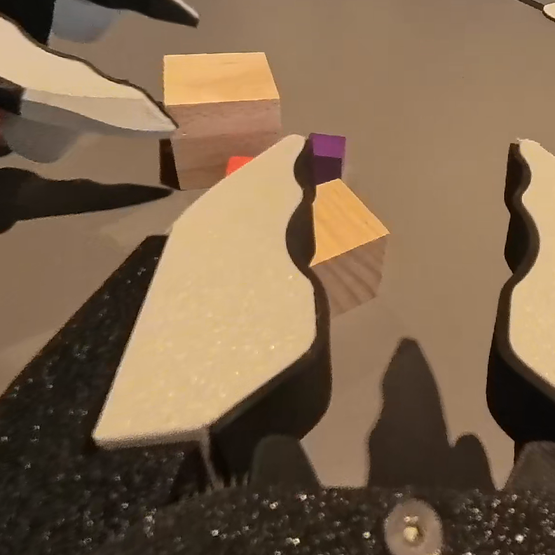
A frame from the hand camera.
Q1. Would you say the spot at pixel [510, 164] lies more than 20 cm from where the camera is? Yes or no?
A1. No.

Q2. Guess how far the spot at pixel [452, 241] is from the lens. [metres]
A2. The depth is 0.245 m.

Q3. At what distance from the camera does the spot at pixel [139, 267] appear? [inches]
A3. That's 3.7 in.

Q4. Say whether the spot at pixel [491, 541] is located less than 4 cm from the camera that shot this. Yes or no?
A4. No.

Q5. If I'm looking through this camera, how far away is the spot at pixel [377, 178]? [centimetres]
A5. It's about 27.9 cm away.

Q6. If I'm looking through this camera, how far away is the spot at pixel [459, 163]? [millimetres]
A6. Approximately 286 mm.

